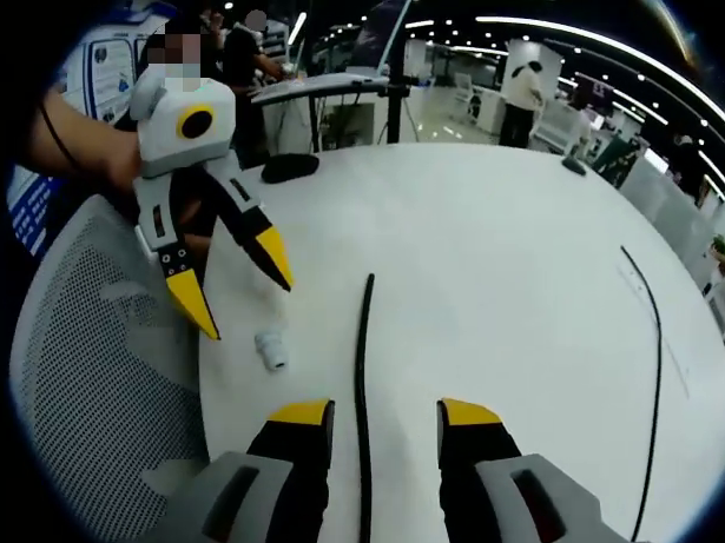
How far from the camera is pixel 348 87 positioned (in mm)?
382

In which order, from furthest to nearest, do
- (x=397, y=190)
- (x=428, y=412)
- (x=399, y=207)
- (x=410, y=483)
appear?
(x=397, y=190) > (x=399, y=207) > (x=428, y=412) > (x=410, y=483)

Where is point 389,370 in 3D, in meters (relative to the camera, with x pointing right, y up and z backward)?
(0.020, -0.076, -0.180)

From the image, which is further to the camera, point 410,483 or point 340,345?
point 340,345

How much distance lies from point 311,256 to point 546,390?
0.268 m

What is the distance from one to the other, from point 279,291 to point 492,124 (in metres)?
4.284

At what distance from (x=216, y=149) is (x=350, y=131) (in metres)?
2.097

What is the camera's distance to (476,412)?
7.9 centimetres

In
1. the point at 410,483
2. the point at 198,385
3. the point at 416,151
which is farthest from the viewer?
the point at 416,151

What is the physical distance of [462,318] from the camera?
0.688 feet

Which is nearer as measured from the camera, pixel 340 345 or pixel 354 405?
pixel 354 405

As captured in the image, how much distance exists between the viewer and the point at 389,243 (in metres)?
0.277

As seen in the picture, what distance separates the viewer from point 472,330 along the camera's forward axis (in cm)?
20.1

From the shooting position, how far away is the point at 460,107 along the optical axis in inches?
145.18

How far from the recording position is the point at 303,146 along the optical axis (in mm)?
1459

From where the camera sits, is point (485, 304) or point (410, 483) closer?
point (410, 483)

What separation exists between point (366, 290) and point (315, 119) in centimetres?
137.1

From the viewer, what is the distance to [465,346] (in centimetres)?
19.1

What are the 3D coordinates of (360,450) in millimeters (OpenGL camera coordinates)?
(-3, -122, -138)

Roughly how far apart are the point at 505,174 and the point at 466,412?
50.1cm

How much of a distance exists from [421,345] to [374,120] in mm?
1954

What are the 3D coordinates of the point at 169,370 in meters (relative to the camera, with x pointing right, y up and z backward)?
(-0.178, -0.087, -0.163)

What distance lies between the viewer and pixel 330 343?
0.647 ft
